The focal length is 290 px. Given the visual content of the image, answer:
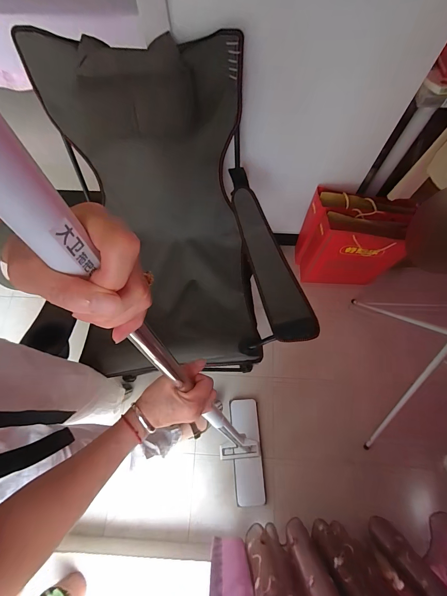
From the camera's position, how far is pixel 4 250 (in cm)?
21.7

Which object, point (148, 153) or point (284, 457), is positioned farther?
point (284, 457)

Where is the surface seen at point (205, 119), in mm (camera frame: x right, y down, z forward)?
(-47, -461, 754)

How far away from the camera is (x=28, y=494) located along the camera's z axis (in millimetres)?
314

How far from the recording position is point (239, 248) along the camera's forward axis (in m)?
1.044

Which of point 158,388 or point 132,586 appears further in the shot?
point 132,586

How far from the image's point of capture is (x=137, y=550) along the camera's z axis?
0.931 meters

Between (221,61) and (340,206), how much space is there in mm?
571

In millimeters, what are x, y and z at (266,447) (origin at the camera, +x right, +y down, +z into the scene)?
(162, 569, 1113)

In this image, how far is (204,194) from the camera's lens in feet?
3.141

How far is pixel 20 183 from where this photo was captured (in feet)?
0.425

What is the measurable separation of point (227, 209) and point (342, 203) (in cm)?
39.2

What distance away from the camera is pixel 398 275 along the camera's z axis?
4.333 ft

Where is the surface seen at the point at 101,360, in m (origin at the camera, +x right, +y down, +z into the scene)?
(-0.359, 0.183, 0.863)

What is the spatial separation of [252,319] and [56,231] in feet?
2.739

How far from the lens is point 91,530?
3.332 ft

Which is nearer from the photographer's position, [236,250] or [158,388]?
[158,388]

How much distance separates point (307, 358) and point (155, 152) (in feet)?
3.020

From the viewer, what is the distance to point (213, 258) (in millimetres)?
1059

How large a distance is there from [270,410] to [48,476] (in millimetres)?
951

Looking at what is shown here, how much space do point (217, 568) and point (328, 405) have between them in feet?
2.142

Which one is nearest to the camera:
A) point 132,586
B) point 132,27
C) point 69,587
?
point 69,587

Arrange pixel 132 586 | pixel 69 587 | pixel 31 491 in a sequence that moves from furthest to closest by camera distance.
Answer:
pixel 132 586
pixel 69 587
pixel 31 491
